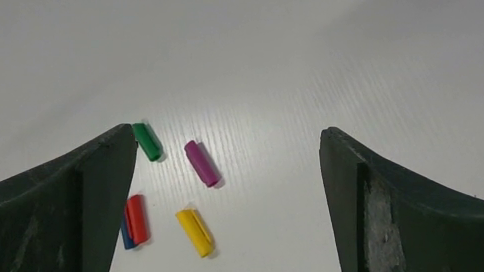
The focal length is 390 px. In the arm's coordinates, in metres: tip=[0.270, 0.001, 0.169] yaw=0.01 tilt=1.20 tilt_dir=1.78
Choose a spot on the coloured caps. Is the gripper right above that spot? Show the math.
Coloured caps: at (202, 163)
Where the gripper would land: (338, 161)
Error right in the image ≈ -0.111 m
Error up in the image ≈ 0.001 m
Image right, in the arm's axes = (cos(yaw), sin(yaw)) = (cos(0.01), sin(0.01)) = (1.000, 0.010)
Image up, in the arm's axes = (-sin(yaw), cos(yaw)) = (-0.010, 1.000)
Move = error right × image right + error up × image up = -0.111 × (1.000, 0.010) + 0.001 × (-0.010, 1.000) = (-0.111, 0.000) m
Goal = tip + move = (0.270, 0.001) + (-0.111, 0.000) = (0.159, 0.001) m
Length of the move = √((-0.111)² + 0.000²) = 0.111 m
Lined up (within 0.02 m)? 0.111 ≥ 0.02, so no
